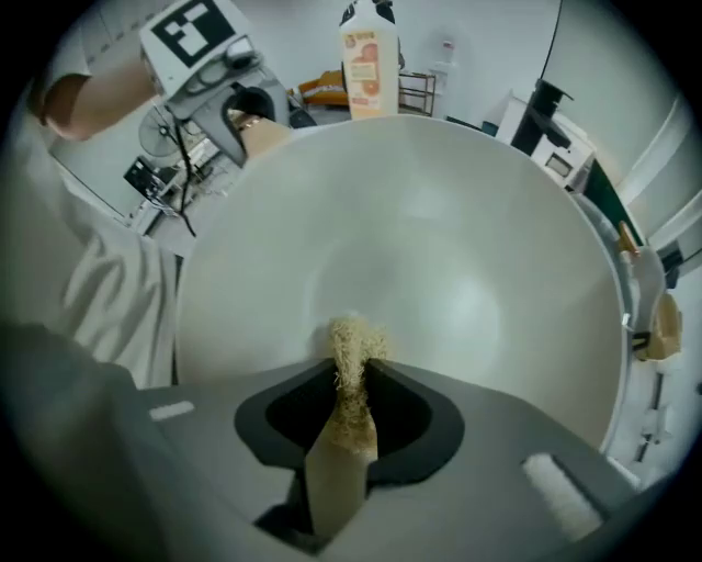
> As seen in the photo, which lies farther from the camera: point (298, 382) or point (346, 395)?
Point (346, 395)
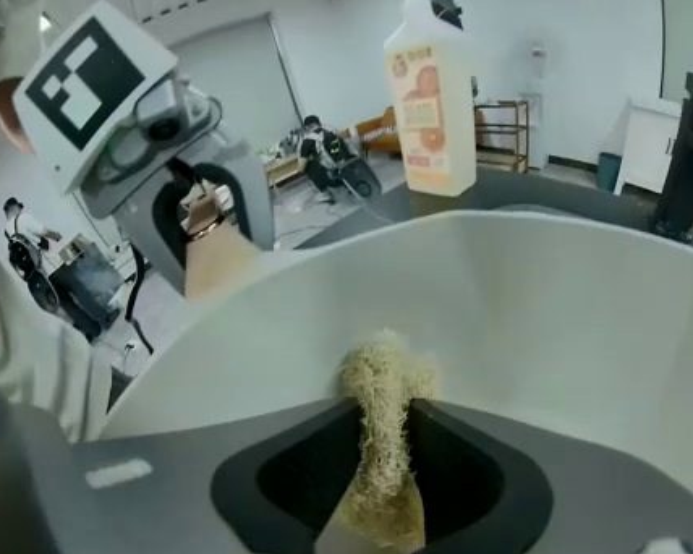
> As seen in the photo, which lies farther from the camera: point (556, 204) or point (512, 242)?
Point (556, 204)
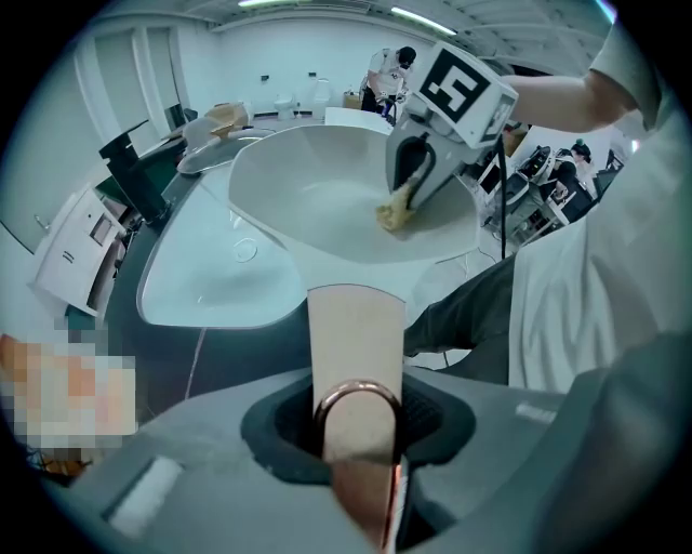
> As seen in the photo, which lies farther from the camera: point (242, 262) or point (500, 247)?
Point (500, 247)
